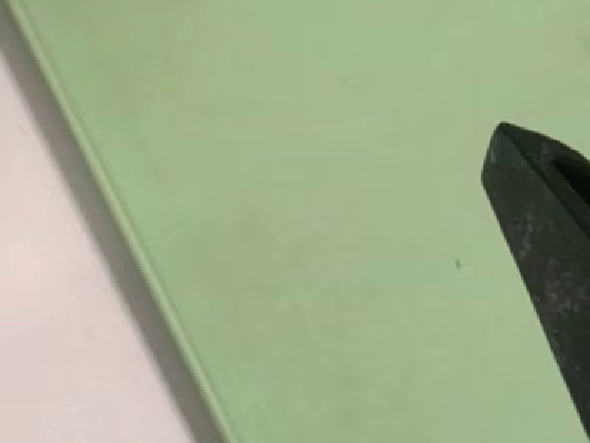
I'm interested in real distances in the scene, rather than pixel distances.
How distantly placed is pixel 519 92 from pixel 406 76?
0.118 ft

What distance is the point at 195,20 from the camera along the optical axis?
0.272m

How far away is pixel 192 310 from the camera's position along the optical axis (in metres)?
0.270

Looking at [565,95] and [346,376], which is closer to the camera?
[346,376]

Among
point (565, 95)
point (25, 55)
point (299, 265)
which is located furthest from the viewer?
point (565, 95)

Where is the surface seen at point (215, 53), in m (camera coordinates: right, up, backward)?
(-0.024, 0.050, -0.273)

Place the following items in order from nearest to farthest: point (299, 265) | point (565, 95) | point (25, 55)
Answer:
point (25, 55)
point (299, 265)
point (565, 95)

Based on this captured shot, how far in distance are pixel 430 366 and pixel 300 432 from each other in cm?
4.4

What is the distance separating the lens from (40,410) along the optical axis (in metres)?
0.258

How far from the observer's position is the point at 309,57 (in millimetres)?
282

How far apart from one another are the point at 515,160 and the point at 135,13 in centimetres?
16.9

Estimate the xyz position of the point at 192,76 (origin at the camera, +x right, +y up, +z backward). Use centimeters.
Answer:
(-3.1, 4.3, -27.1)

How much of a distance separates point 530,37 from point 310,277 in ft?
0.333

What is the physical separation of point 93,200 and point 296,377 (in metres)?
0.079

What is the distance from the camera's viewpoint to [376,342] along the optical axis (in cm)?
28.6

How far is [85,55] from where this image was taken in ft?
0.859

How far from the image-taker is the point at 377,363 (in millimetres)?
286

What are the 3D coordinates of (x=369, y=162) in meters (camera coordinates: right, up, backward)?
(0.021, 0.018, -0.287)

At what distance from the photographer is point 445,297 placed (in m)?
0.292

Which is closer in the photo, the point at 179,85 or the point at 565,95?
the point at 179,85

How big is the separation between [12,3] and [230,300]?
0.350ft

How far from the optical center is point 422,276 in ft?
0.953
